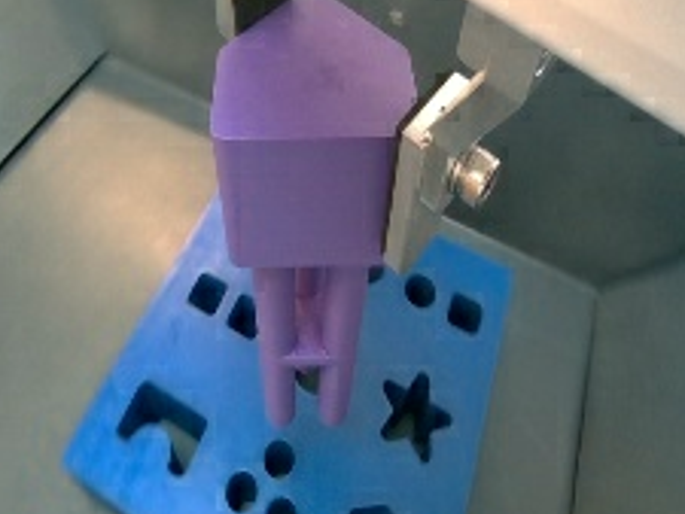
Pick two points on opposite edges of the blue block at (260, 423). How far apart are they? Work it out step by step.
Real size ≈ 23.5 cm
Opposite edges: (99, 392), (473, 465)
Size in the image = √((473 − 99)² + (465 − 392)²) = 381 px
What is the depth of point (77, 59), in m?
0.51
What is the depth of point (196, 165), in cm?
46.1
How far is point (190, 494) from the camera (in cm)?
27.6
